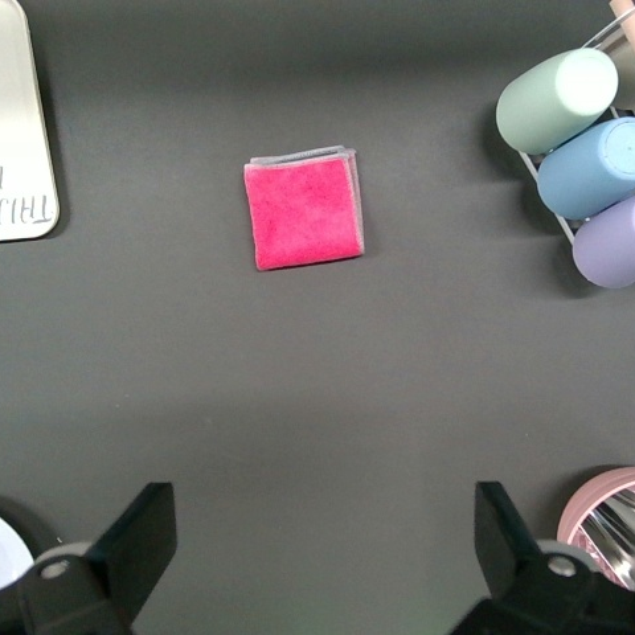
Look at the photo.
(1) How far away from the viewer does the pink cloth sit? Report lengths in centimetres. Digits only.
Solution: 56.2
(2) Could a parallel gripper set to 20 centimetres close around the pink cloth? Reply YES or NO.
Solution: YES
